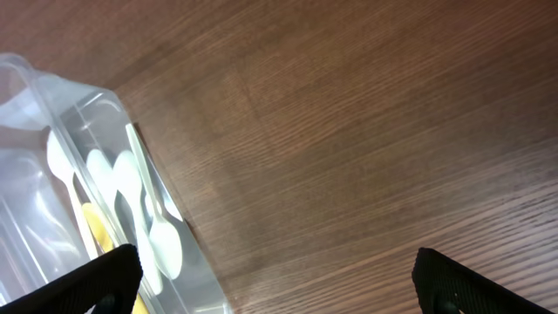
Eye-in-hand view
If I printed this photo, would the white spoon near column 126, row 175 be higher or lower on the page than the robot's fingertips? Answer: Higher.
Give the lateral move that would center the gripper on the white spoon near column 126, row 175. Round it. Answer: 16 cm to the left.
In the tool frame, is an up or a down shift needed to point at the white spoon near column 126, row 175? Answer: Down.
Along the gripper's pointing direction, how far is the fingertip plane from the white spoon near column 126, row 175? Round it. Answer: ~20 cm.
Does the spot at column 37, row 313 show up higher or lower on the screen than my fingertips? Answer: Lower.
